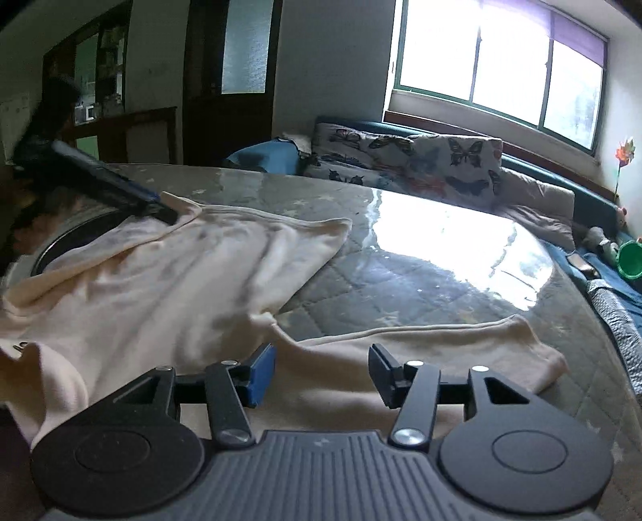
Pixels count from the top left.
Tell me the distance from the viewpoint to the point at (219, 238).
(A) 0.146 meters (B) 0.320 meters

(B)

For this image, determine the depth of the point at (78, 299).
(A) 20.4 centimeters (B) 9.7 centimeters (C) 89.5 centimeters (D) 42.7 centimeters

(A)

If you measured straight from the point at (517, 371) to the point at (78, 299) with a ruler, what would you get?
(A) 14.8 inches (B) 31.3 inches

(A)

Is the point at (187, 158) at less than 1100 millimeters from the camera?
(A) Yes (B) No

(B)

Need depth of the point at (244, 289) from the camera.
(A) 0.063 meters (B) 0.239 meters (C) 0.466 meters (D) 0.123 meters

(B)

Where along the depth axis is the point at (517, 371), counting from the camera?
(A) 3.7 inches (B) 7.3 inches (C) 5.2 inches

(B)

